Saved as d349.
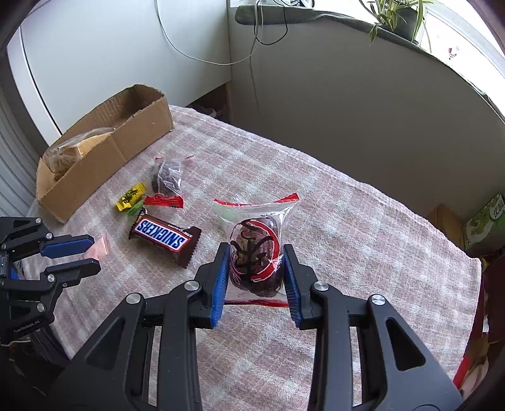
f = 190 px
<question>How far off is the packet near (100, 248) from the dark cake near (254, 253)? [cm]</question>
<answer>13 centimeters</answer>
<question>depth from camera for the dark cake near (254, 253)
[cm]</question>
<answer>9 centimeters</answer>
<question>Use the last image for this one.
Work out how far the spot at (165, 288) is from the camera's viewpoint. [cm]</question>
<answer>16 centimeters</answer>
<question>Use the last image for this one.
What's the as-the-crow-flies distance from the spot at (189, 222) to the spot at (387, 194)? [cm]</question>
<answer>70 centimeters</answer>
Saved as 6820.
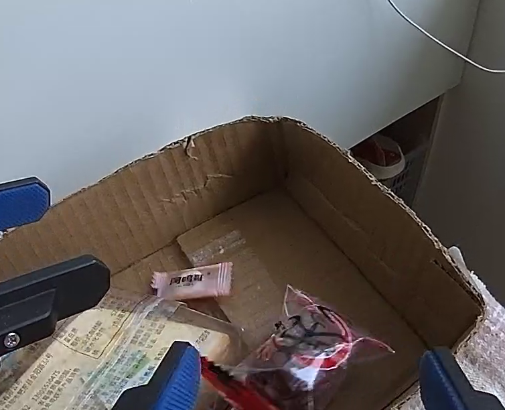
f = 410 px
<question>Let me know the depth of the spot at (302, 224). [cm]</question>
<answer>25 centimeters</answer>
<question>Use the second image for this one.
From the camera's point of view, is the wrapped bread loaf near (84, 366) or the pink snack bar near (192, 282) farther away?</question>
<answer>The pink snack bar</answer>
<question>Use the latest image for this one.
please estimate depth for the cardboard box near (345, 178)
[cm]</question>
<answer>21 centimeters</answer>
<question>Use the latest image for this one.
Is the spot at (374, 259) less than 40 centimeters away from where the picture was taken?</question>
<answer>Yep</answer>
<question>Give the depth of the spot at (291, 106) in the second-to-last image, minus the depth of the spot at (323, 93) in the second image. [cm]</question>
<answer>20 centimeters</answer>
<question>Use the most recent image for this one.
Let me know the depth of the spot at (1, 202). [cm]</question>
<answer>14 centimeters</answer>
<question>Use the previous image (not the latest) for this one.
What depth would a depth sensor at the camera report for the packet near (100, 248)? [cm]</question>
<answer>12 centimeters</answer>
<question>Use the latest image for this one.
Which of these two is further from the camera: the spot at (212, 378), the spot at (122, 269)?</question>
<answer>The spot at (122, 269)</answer>
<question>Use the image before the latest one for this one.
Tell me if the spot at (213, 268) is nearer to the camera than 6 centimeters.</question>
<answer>Nope</answer>
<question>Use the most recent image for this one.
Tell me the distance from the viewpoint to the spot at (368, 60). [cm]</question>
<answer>41 centimeters</answer>
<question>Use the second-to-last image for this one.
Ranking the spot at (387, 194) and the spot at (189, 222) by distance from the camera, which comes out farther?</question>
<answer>The spot at (387, 194)</answer>
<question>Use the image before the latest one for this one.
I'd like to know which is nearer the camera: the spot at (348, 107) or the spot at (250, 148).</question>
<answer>The spot at (250, 148)</answer>
